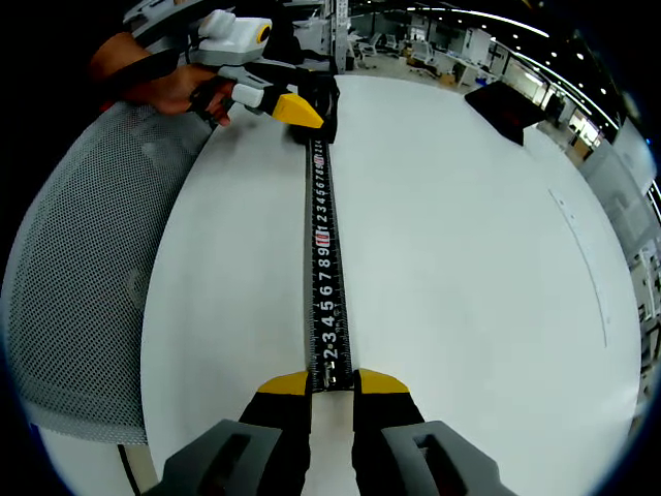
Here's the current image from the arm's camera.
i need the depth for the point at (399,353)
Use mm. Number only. 129
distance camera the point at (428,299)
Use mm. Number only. 146
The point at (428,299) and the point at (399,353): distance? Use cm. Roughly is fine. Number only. 5
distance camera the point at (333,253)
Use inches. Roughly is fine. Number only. 6
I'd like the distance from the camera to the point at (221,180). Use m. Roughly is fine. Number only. 0.20
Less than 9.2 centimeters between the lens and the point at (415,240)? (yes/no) no
